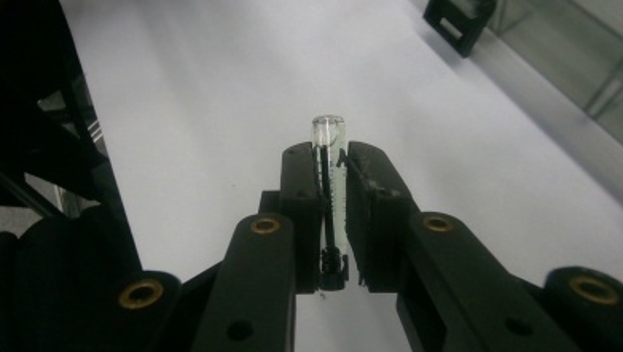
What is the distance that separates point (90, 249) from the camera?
0.26 m

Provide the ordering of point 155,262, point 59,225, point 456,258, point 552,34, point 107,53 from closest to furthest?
point 456,258
point 552,34
point 155,262
point 107,53
point 59,225

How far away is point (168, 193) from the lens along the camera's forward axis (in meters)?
0.19

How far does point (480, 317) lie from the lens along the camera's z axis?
0.05m

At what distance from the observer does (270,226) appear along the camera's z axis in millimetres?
72

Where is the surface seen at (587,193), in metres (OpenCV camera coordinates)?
(0.095, 0.006, 0.120)

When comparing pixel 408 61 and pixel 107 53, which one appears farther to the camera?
pixel 107 53

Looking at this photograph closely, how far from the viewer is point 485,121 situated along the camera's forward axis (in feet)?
0.46

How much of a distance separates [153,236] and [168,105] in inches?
3.09

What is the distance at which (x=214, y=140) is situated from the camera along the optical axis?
0.19 metres

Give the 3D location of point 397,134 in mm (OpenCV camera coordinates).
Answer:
(37, -18, 151)

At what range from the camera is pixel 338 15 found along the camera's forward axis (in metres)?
0.18

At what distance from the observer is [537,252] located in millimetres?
121

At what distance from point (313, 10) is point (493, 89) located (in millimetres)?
101

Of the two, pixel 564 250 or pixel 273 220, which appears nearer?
pixel 273 220

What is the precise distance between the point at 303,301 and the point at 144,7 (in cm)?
22.9

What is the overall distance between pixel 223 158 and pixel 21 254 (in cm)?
20.3

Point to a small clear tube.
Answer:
(327,160)
